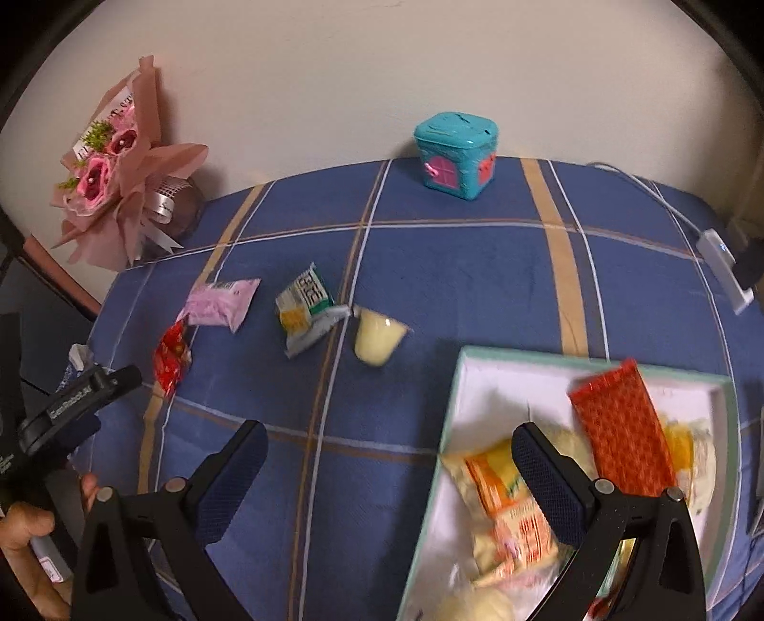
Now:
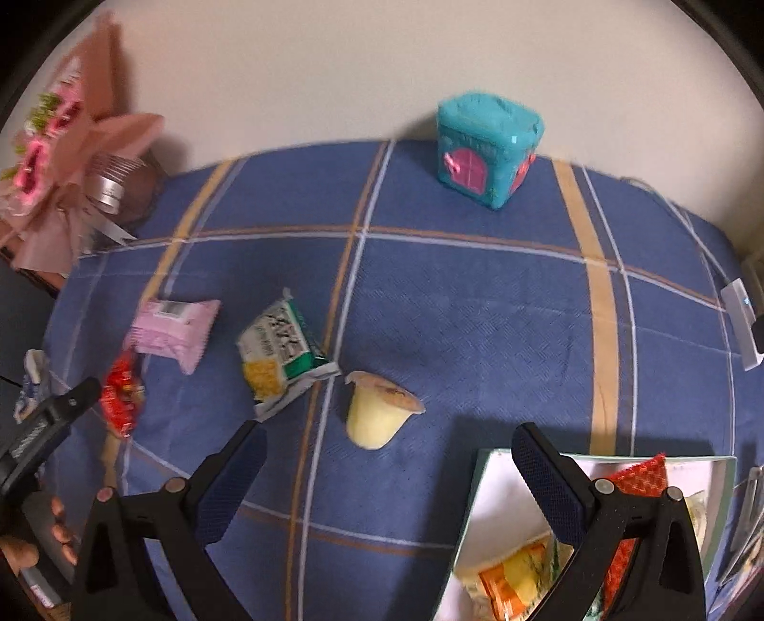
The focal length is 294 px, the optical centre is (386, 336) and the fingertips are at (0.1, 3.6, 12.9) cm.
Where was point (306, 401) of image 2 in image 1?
[326, 341]
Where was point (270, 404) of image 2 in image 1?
[298, 337]
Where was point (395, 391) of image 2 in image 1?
[392, 319]
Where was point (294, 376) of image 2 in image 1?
[317, 314]
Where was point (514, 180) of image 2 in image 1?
[479, 174]
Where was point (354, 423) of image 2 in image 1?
[361, 343]
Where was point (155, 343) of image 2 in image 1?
[207, 310]
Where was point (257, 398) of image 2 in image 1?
[289, 335]
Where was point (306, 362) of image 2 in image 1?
[326, 305]
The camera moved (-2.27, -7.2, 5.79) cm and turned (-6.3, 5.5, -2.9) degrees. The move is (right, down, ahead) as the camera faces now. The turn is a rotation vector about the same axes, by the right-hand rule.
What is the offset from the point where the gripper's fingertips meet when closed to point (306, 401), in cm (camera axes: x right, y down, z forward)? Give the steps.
In image 1: (326, 341)
Lens distortion: small
Without the rotation = (326, 341) rotated by (6.3, -5.5, 2.9) degrees = (296, 304)
Disparity in y = 304 - 401 = -97 px
Pixels from centre = 304 - 336 = -32 px
Depth = (focal length * move down - pixels from centre * move ahead) / disparity = (294 * (-7.2) - (-32) * 5.79) / (-97) = (-2116.8 - (-185.28)) / (-97) = -1931.52 / (-97) = 19.9 cm
Right of the camera: about -5.7 cm
Down from the camera: about 4.6 cm
From the fingertips = (right, down, depth) - fingertips = (-5.7, 4.6, 19.9) - (0.1, 3.6, 12.9) = (-5.8, 1.0, 7.0) cm
If I closed now, would that point be between the fingertips? no
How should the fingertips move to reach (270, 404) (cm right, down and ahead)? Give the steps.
In image 1: (298, 337)
Lens distortion: small
Without the rotation = (298, 337) rotated by (6.3, -5.5, 2.9) degrees = (266, 299)
Disparity in y = 299 - 404 = -105 px
Pixels from centre = 299 - 336 = -37 px
Depth = (focal length * move down - pixels from centre * move ahead) / disparity = (294 * (-7.2) - (-37) * 5.79) / (-105) = (-2116.8 - (-214.23)) / (-105) = -1902.57 / (-105) = 18.1 cm
Right of the camera: about -7.8 cm
Down from the camera: about 4.5 cm
From the fingertips = (right, down, depth) - fingertips = (-7.8, 4.5, 18.1) - (0.1, 3.6, 12.9) = (-7.9, 0.9, 5.2) cm
If I closed now, would that point be between the fingertips? no
